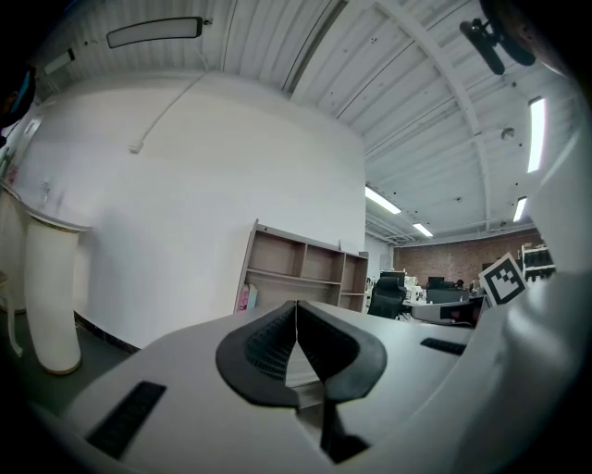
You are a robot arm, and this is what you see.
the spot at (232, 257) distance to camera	759 millimeters
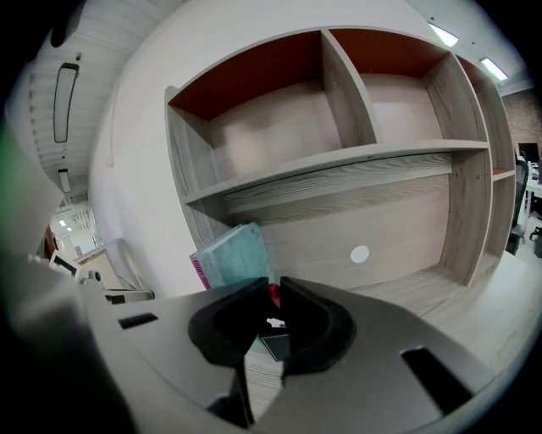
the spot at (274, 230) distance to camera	312 millimeters
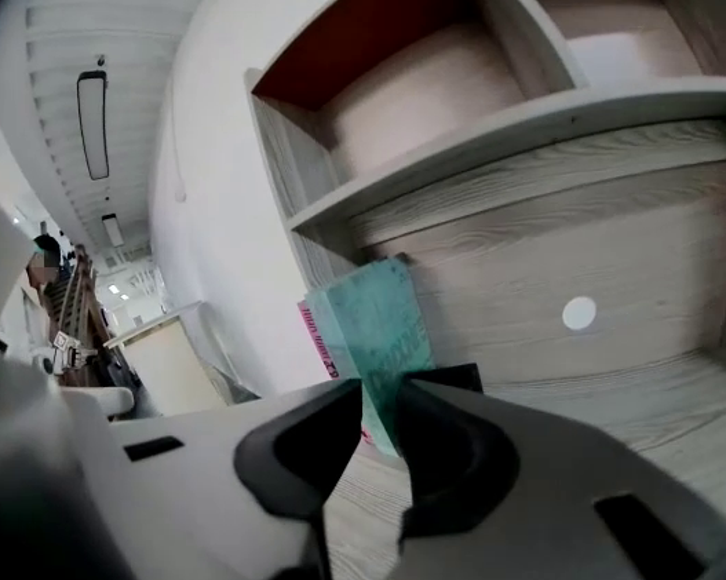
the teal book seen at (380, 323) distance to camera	252 millimeters
